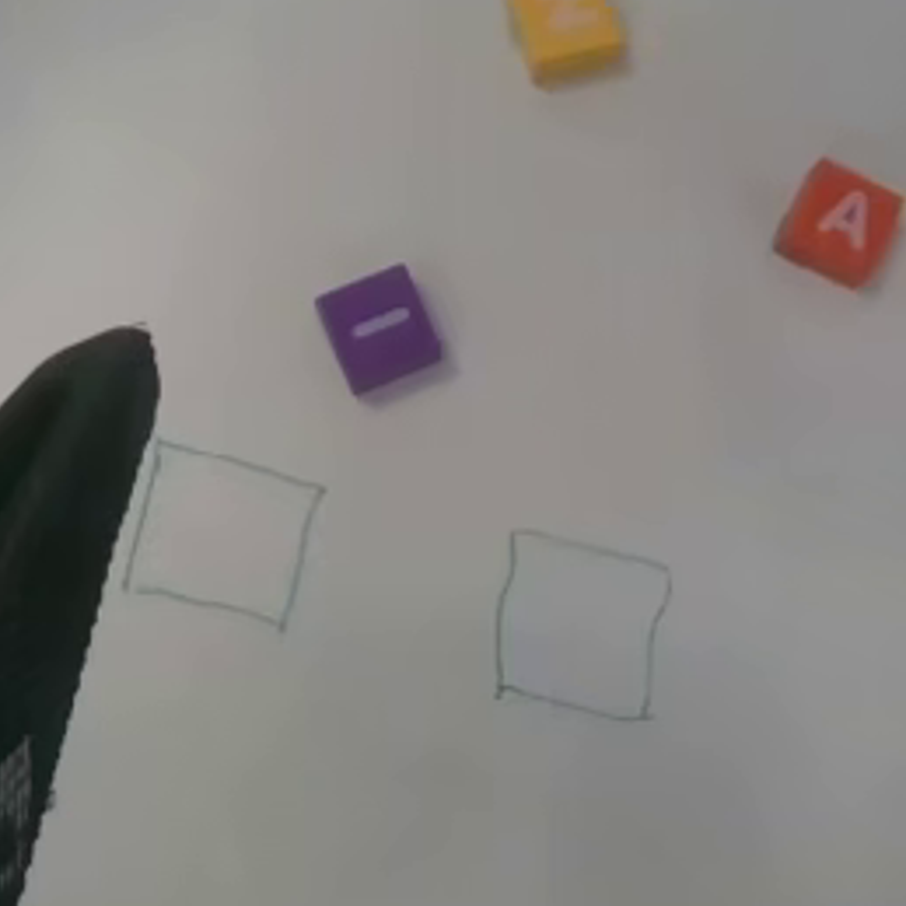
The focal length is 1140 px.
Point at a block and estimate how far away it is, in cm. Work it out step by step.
Position in the image: (837, 225)
Edges: (792, 201), (893, 248)
Apparent size = sqrt((893 - 792)^2 + (248 - 201)^2) = 111 px
True size: about 3.5 cm
Distance from the camera = focal length * true size / apparent size = 1140 * 3.5 / 111 = 35.9 cm
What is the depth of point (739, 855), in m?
0.34
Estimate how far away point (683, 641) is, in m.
0.35
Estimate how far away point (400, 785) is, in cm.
33.4
